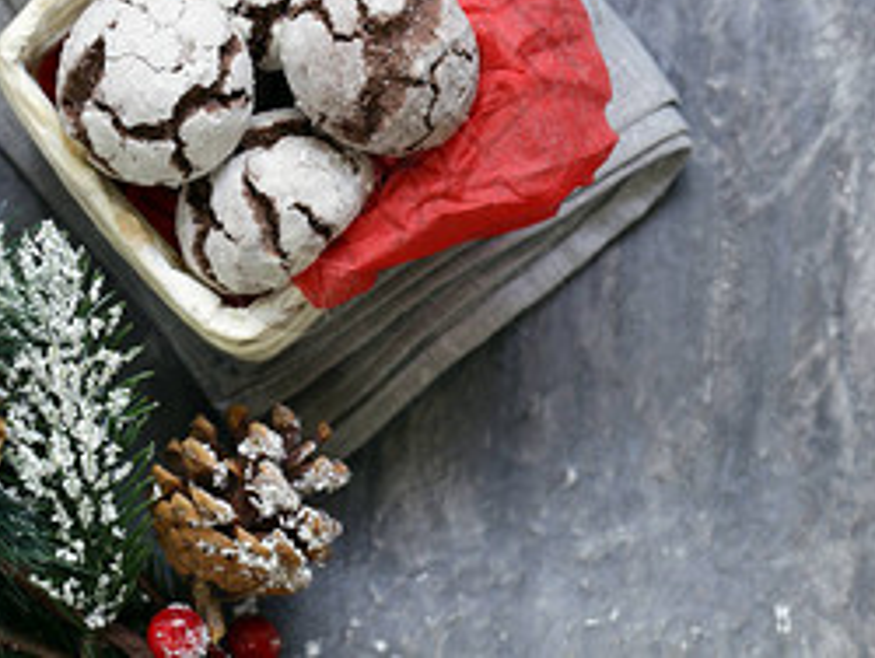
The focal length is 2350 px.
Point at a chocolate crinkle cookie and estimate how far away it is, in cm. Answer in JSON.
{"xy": [379, 50], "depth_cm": 56.4}
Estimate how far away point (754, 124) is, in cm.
66.4
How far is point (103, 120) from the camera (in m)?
0.566
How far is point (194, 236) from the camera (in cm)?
58.1
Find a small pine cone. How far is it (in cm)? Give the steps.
Location: (246, 505)
Opposite edges: (180, 572), (323, 425)
Size in pixels = √((323 - 180)² + (572 - 425)²) = 205 px
Real size ≈ 5.2 cm
Depth = focal length · real size / size in pixels = 2350 · 5.2 / 205 = 59.6 cm
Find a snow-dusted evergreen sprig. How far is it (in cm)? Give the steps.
Location: (75, 421)
Opposite edges: (40, 225), (110, 621)
Size in pixels = √((110 - 40)² + (621 - 225)²) = 402 px
Real size ≈ 9.8 cm
Depth = focal length · real size / size in pixels = 2350 · 9.8 / 402 = 57.3 cm
